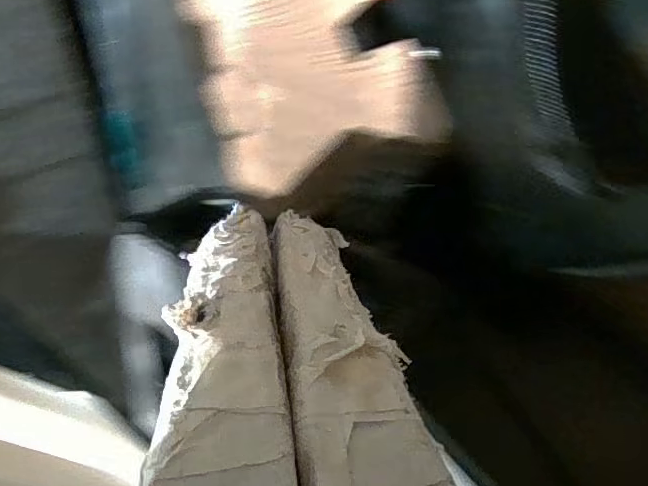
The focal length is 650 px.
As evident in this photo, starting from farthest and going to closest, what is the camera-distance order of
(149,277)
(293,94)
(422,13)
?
(293,94) > (149,277) > (422,13)

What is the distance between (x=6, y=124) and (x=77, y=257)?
20.2 centimetres

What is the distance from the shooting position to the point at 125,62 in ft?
2.43

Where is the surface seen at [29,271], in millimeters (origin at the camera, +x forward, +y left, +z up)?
(780, 377, -36)

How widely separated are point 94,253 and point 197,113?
9.52 inches

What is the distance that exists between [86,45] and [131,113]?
0.10 meters

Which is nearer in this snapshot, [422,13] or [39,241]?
[422,13]

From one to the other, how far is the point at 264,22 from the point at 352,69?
0.11 meters

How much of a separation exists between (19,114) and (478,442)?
61.3 cm

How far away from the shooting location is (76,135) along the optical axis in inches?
30.44

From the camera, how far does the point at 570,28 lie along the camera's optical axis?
0.711 ft

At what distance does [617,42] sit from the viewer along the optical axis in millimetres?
221

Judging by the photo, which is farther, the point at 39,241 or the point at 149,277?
the point at 39,241

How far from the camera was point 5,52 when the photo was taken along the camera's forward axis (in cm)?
67.8

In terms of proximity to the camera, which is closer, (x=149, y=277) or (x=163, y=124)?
(x=149, y=277)

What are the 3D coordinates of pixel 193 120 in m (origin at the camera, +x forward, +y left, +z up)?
(0.768, 0.158, 0.147)

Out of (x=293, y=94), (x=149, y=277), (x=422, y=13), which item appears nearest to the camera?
(x=422, y=13)

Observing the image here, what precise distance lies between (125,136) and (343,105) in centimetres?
32.4

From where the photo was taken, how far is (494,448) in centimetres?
36.6

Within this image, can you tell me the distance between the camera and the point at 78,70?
0.75m

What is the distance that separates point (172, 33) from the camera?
0.72 meters

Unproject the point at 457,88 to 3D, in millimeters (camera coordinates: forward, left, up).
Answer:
(347, -66, 78)

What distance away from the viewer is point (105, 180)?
0.82m
